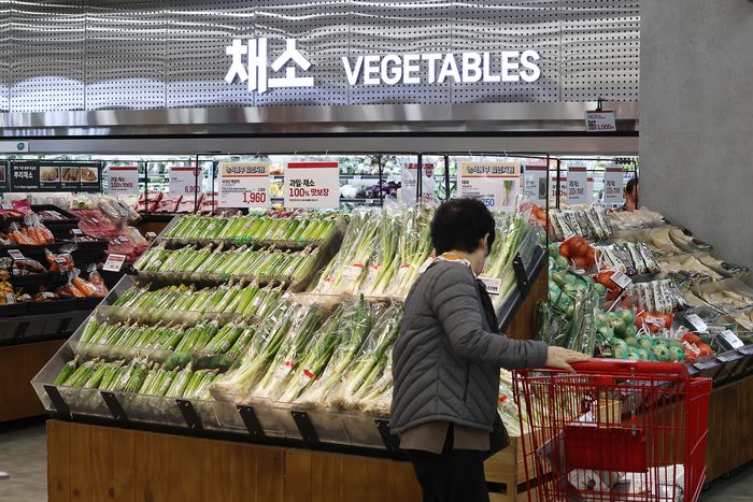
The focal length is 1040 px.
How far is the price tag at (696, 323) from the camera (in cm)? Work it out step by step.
Edge pixels: (687, 313), (705, 332)
Physical size ≈ 15.1 cm
Size in the image = sqrt((705 - 687)^2 + (332 - 313)^2) = 26 px
Depth = focal length * physical size / size in the image = 1040 * 15.1 / 26 = 604.0 cm
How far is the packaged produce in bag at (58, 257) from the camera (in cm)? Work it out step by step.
Edge pixels: (44, 249), (74, 249)
Physical size ≈ 21.7 cm
Size in the image = 74 - 44 = 30 px
Depth = focal length * physical size / size in the image = 1040 * 21.7 / 30 = 752.3 cm
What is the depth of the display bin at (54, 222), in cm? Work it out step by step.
Edge pixels: (39, 204), (69, 239)
Physical size ≈ 34.8 cm
Size in the image = sqrt((69 - 39)^2 + (239 - 204)^2) = 46 px
Depth = focal length * physical size / size in the image = 1040 * 34.8 / 46 = 786.8 cm
